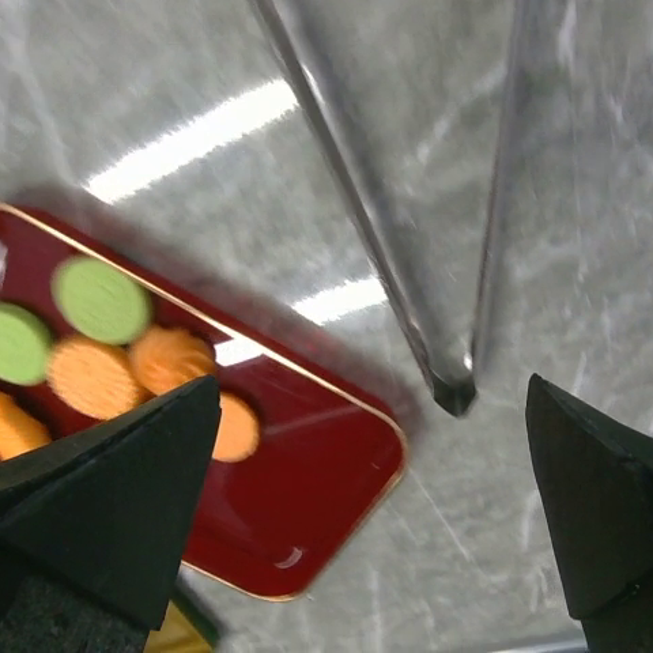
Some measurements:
From the camera's point of view, is the round orange cookie at pixel [93, 380] or the red tray farther away? Reply in plain English. -> Of the pair the red tray and the round orange cookie at pixel [93, 380], the one farther out is the red tray.
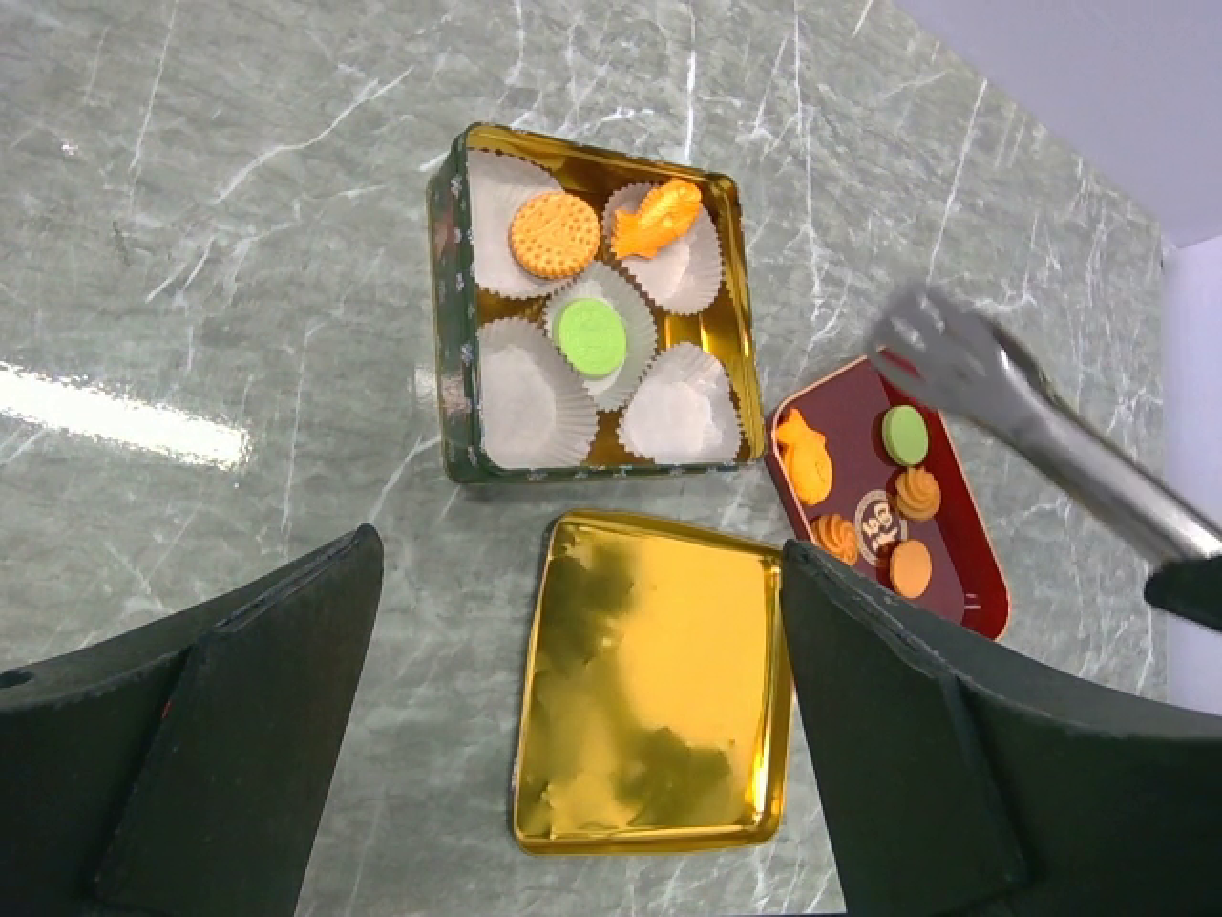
From the camera's point of view, is the green cookie at pixel [905, 434] or the round orange cookie at pixel [554, 230] farther away? Reply in plain English. -> Of the pair the round orange cookie at pixel [554, 230] and the green cookie at pixel [905, 434], the one farther out is the green cookie.
